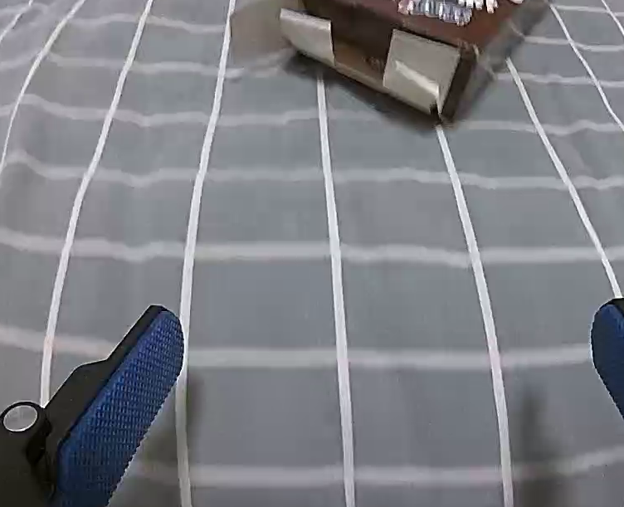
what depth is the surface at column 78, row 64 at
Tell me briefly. It's 0.229 meters away.
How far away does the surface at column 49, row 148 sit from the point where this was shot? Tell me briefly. Its depth is about 0.197 meters.
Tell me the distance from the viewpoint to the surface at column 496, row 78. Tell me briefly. 0.230 meters.
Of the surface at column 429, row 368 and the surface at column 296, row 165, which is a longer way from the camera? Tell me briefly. The surface at column 296, row 165 is the more distant one.
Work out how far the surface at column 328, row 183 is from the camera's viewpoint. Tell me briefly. That's 0.191 meters.
